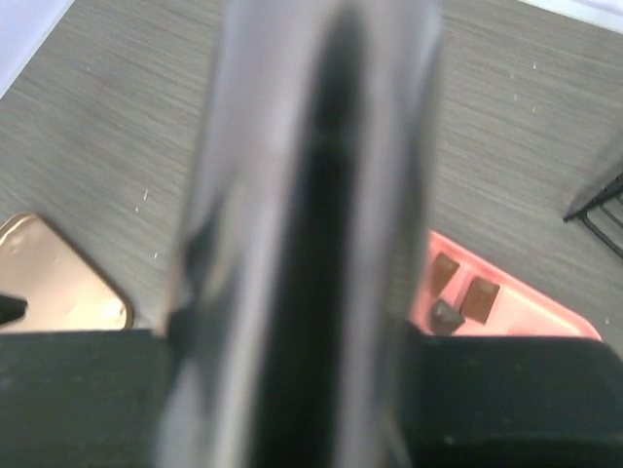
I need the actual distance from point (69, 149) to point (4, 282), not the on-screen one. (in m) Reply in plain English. The distance separating point (69, 149) and point (4, 282) is roughly 0.156 m.
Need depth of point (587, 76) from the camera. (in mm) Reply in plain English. In this image, the depth of point (587, 76) is roughly 362 mm.
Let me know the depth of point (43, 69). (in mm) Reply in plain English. Measured from the camera, point (43, 69) is 456 mm away.
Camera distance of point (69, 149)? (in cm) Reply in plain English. Point (69, 149) is at a depth of 42.4 cm.
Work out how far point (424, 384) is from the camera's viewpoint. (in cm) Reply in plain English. The estimated depth of point (424, 384) from the camera is 3.2 cm.
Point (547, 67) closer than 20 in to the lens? yes
